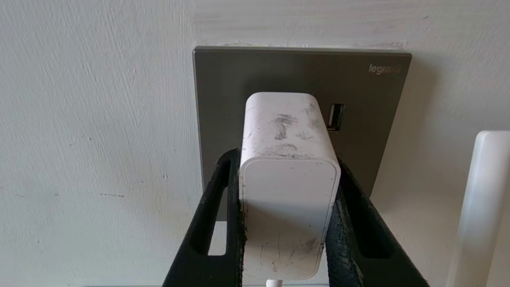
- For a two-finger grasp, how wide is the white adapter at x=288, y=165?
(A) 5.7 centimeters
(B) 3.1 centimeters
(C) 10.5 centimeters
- (B) 3.1 centimeters
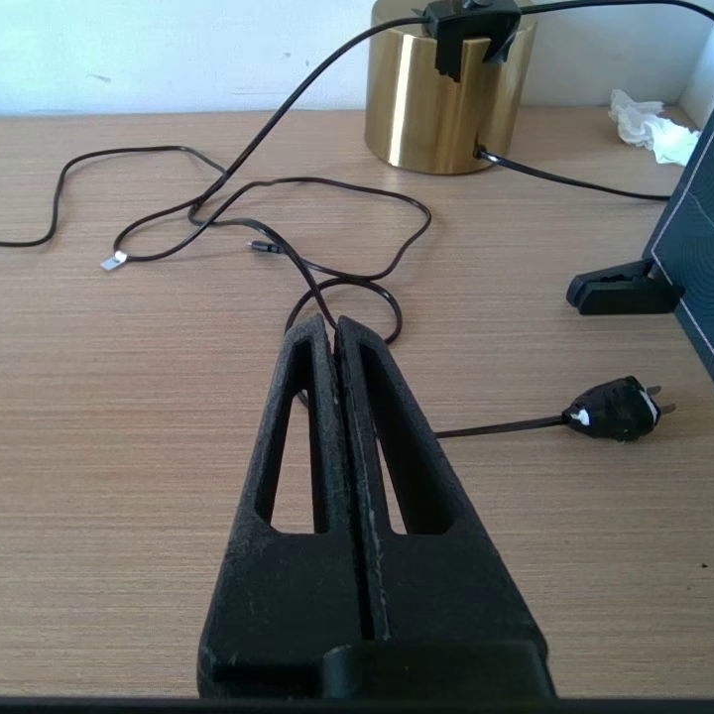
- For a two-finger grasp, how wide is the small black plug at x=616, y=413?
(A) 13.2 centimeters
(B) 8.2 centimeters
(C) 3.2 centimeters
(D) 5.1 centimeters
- (C) 3.2 centimeters
